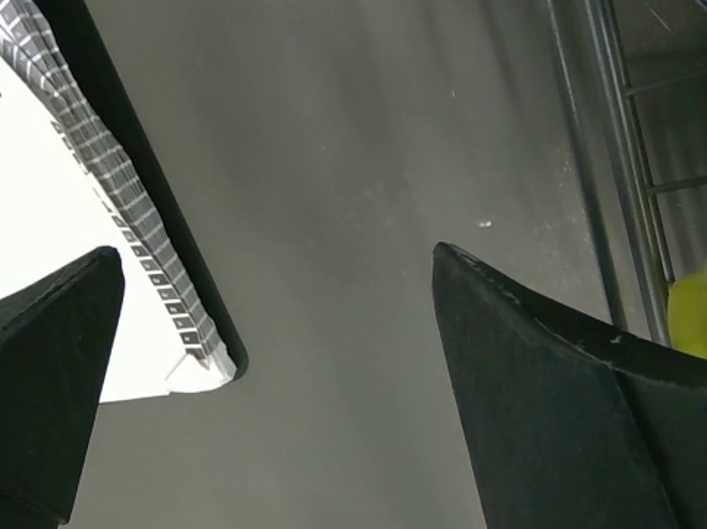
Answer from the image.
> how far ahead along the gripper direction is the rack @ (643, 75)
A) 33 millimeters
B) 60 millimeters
B
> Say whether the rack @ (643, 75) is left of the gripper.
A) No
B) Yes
A
